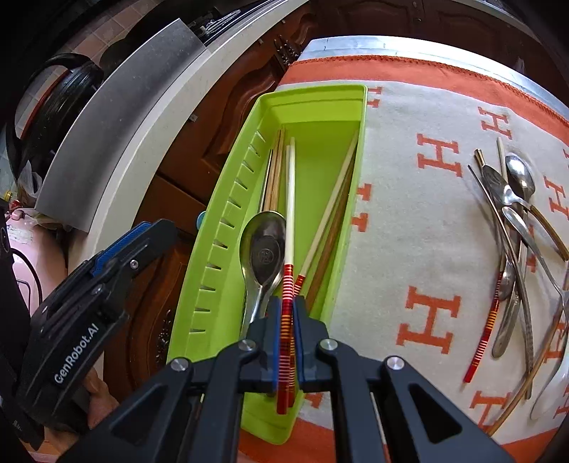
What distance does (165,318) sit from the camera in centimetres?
29.7

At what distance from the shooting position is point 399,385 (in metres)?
0.054

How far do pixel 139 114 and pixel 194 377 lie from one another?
31.2 centimetres

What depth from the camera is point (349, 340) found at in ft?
0.480

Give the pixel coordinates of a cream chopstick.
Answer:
(290, 214)

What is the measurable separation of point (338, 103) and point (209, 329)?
25.6cm

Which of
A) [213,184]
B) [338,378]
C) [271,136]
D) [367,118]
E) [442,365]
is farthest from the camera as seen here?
[213,184]

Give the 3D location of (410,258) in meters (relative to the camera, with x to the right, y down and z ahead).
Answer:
(0.095, 0.010, 0.145)

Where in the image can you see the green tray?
(350, 185)

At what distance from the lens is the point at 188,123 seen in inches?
9.60

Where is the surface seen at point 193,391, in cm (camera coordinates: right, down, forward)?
(-3.4, 5.4, 6.2)

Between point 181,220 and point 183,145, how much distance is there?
10.8 cm

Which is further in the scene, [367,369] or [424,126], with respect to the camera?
[424,126]

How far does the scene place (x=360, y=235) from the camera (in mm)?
166

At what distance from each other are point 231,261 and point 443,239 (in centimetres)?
18.7

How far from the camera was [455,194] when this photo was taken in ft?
0.460

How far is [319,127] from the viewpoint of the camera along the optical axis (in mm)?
210

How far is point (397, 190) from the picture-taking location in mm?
163

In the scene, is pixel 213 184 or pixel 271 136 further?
pixel 213 184
